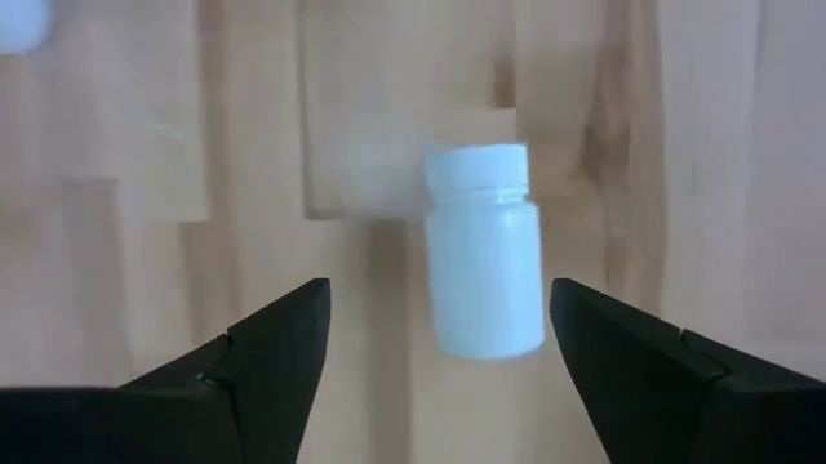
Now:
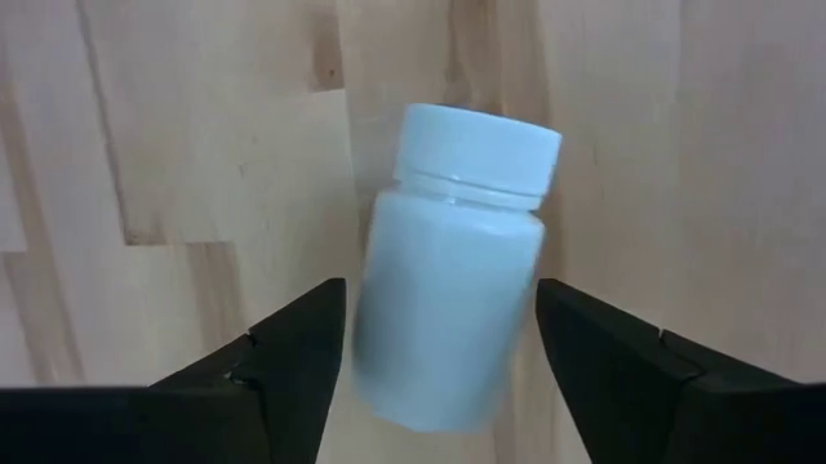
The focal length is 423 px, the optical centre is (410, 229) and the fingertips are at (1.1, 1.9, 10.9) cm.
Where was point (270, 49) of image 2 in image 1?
[459, 74]
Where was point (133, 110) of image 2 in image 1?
[331, 109]
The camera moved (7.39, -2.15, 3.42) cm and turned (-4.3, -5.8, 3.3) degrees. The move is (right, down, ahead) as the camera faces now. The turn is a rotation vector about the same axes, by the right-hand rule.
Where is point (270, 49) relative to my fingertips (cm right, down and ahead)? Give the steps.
Match in image 1: (459, 74)
Lens distortion: small
Corrected for the turn = (459, 74) rotated by (4.3, 5.8, -3.3) degrees = (495, 30)
Shift in x = 495 - 270 = 225 px
Pixels from centre = 495 - 410 = 85 px
Depth = (focal length · move right - pixels from centre · move ahead) / shift = (423 · 7.39 - 85 · 3.42) / 225 = (3125.97 - 290.7) / 225 = 2835.27 / 225 = 12.6 cm
Right of the camera = (x - centre x) · depth / focal length = (270 - 410) · 12.6 / 423 = -4.2 cm
Down from the camera = (y - centre y) · depth / focal length = (49 - 229) · 12.6 / 423 = -5.4 cm
Offset = (right, down, depth) - fingertips = (-4.2, -5.4, 12.6) - (1.1, 1.9, 10.9) = (-5.3, -7.3, 1.7) cm
Would the fingertips close on that exact spot? no
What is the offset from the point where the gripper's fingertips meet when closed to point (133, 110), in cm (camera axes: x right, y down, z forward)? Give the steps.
Match in image 1: (331, 109)
Lens distortion: small
Corrected for the turn = (331, 109) rotated by (4.3, 5.8, -3.3) degrees = (366, 80)
Shift in x = 366 - 133 = 233 px
Pixels from centre = 366 - 410 = -44 px
Depth = (focal length · move right - pixels from centre · move ahead) / shift = (423 · 7.39 - (-44) · 3.42) / 233 = (3125.97 - (-150.48)) / 233 = 3276.45 / 233 = 14.1 cm
Right of the camera ≈ -9.4 cm
Down from the camera ≈ -4.0 cm
Offset = (right, down, depth) - fingertips = (-9.4, -4.0, 14.1) - (1.1, 1.9, 10.9) = (-10.5, -5.9, 3.2) cm
Would the fingertips close on that exact spot? no
